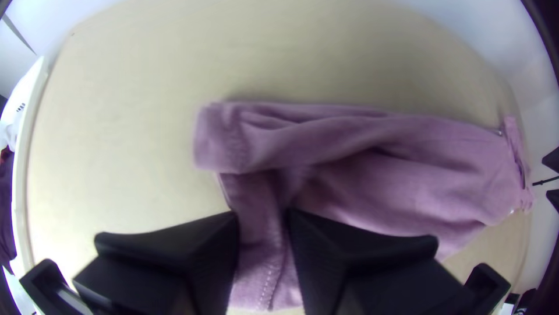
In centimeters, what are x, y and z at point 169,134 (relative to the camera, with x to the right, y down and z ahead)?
(-6.2, -1.7, 11.9)

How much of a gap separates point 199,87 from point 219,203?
0.08 metres

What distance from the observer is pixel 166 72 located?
0.415ft

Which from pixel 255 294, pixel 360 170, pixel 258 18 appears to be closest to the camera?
pixel 255 294

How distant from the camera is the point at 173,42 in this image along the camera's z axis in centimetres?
13.2

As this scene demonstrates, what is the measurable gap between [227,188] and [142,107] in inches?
3.43

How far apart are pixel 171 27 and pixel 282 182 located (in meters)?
0.16

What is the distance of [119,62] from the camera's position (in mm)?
127

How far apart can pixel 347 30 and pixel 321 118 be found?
0.349 feet

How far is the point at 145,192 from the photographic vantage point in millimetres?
111

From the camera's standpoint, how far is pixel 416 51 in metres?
0.15

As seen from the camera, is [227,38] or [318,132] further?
[227,38]

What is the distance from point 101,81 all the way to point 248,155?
0.15 m

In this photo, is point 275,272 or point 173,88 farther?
point 173,88

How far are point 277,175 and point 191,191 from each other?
5.2 cm

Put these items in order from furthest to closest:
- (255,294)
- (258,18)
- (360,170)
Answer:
(258,18)
(360,170)
(255,294)

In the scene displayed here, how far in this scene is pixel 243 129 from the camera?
115 mm

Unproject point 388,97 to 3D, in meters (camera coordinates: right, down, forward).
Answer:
(0.099, -0.051, 0.134)

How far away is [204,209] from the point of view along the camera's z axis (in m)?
0.11

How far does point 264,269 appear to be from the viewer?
102 millimetres

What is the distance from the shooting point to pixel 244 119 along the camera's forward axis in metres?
0.12

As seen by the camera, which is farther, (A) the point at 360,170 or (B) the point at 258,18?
(B) the point at 258,18

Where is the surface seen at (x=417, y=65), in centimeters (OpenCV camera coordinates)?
(15.9, -10.0, 14.6)
